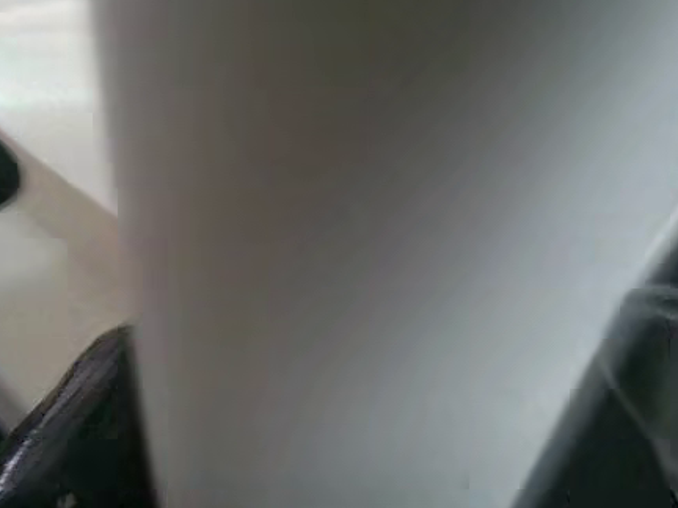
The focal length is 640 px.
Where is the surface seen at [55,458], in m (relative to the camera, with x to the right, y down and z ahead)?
(-0.027, 0.019, 0.061)

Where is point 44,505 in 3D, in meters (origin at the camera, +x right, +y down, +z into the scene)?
(-0.027, 0.023, 0.060)

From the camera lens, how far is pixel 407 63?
7.2cm

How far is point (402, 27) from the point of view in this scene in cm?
6.9

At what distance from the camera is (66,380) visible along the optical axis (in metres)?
0.07

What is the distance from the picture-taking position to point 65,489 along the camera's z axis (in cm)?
6.2

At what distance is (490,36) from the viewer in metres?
0.07

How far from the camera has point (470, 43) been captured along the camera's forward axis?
0.228ft

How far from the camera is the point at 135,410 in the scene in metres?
0.07

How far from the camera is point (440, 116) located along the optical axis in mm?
76

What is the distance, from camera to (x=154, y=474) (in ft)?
0.22
